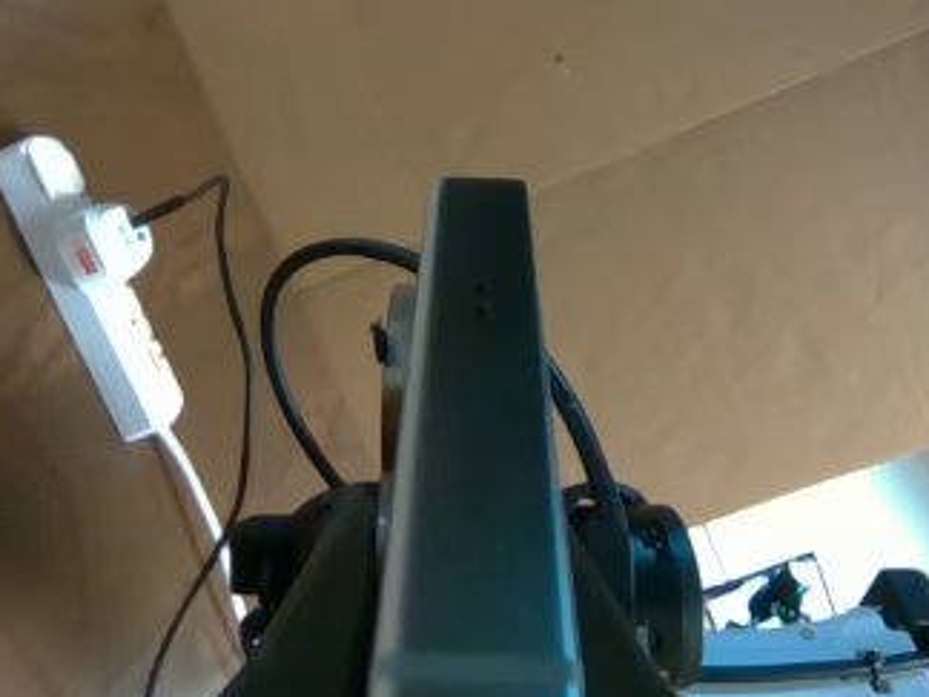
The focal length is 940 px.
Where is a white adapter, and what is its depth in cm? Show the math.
Location: (90, 250)
Edge pixels: (35, 136), (176, 415)
Size in pixels = sqrt((176 - 35)^2 + (415 - 136)^2) = 313 px
True size ≈ 20.5 cm
Distance = focal length * true size / size in pixels = 940 * 20.5 / 313 = 61.6 cm
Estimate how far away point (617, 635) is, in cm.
6.6
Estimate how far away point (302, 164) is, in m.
0.994
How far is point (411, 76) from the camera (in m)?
0.968
